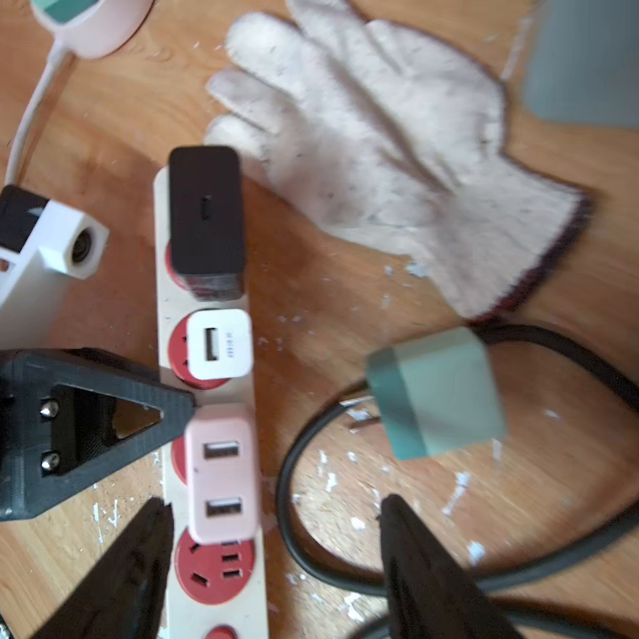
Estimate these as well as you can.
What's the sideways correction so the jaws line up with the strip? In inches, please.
1 inch to the left.
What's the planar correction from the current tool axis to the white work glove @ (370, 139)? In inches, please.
The in-plane displacement from the gripper axis to the white work glove @ (370, 139) amounts to 2 inches to the right and 3 inches up.
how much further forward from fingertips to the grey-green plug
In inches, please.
Close to 2 inches.
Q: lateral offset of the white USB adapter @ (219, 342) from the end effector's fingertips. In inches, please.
Probably 1 inch to the left.
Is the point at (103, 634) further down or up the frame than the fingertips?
In the frame, the point at (103, 634) appears further down.
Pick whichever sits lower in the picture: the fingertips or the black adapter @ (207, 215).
In the picture, the fingertips appear lower than the black adapter @ (207, 215).
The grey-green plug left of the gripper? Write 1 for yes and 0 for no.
0
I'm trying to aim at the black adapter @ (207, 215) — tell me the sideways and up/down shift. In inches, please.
The offset is 1 inch to the left and 2 inches up.
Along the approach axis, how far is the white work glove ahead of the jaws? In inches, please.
5 inches along the approach axis.
